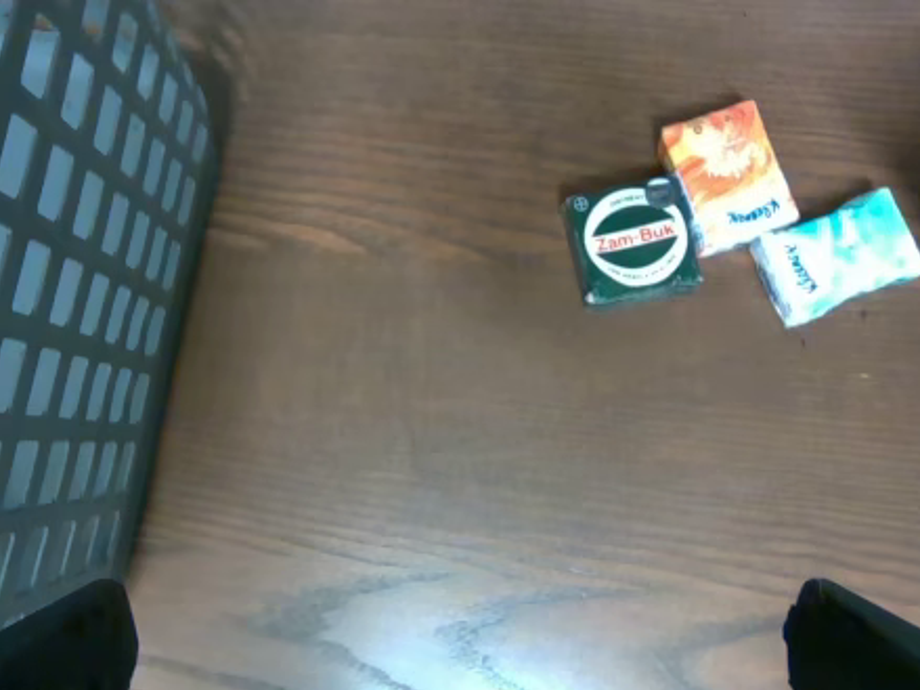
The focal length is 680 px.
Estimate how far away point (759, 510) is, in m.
0.374
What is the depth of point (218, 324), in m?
0.407
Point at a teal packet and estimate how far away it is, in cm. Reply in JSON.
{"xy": [847, 252], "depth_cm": 35.4}
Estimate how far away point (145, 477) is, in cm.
39.5
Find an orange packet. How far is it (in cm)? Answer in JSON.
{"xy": [715, 147], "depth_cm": 37.2}
